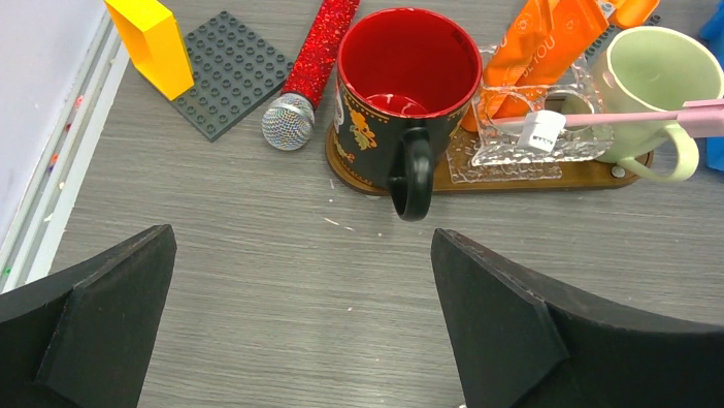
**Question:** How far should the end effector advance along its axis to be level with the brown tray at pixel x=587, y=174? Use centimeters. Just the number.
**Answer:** 18.2

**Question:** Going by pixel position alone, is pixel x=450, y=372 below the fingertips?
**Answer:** yes

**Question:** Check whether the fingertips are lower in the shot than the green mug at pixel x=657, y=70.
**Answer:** yes

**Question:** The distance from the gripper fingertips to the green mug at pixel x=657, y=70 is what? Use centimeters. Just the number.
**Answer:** 39.9

